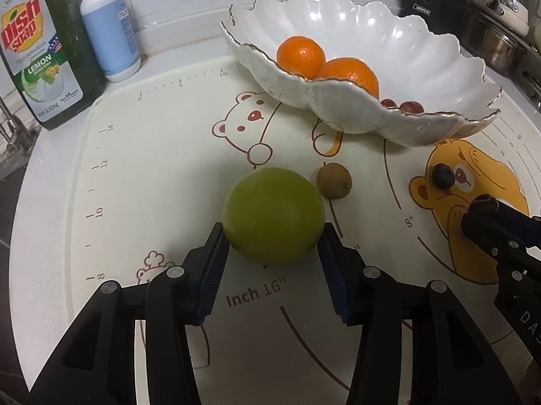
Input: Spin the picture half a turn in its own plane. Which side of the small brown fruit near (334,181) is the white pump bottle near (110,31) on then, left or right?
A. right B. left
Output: A. right
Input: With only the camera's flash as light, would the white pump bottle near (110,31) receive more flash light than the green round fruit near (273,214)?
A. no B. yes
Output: A. no
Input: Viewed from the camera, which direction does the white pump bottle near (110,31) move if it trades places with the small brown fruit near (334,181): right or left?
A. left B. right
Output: B. right
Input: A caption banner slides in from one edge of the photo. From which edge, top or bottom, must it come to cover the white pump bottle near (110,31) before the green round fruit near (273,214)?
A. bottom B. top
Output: B. top
